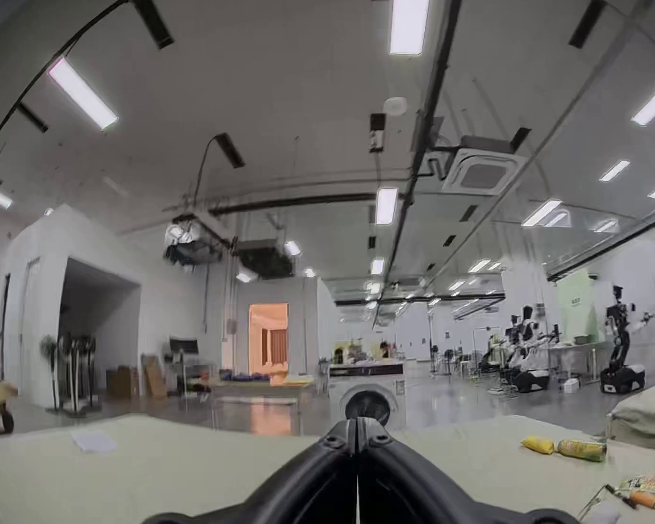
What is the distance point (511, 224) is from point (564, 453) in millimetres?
7807

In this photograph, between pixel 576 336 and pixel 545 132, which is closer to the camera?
pixel 576 336

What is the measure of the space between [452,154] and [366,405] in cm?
329.0

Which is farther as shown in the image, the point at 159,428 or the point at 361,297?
the point at 361,297

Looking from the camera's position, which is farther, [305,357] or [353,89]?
[305,357]

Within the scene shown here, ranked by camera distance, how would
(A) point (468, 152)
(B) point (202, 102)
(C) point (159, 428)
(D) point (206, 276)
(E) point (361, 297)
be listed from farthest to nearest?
(E) point (361, 297) > (D) point (206, 276) > (B) point (202, 102) > (A) point (468, 152) > (C) point (159, 428)

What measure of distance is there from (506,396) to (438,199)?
5876 mm

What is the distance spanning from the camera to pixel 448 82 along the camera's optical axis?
3.94m

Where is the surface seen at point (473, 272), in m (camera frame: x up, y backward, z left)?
(-0.211, -7.843, -4.638)

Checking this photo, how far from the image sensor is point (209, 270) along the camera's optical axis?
7.00 metres

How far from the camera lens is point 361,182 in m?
6.89

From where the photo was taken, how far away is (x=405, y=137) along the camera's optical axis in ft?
17.79

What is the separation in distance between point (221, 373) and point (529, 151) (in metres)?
7.37

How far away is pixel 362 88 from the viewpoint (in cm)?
433.6

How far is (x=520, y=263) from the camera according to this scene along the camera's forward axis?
6069 millimetres

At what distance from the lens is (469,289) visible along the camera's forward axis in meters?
8.13

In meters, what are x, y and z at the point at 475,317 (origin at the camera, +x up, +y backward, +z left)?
(-1.626, -7.369, -4.550)

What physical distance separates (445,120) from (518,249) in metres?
4.08

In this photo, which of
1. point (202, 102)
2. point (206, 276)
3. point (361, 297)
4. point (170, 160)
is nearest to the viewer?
point (202, 102)

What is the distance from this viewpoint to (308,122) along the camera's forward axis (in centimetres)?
513.7

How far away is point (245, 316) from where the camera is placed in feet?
23.48

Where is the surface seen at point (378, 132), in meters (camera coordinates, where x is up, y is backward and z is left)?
(2.786, -5.361, -1.008)

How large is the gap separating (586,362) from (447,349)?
4122mm
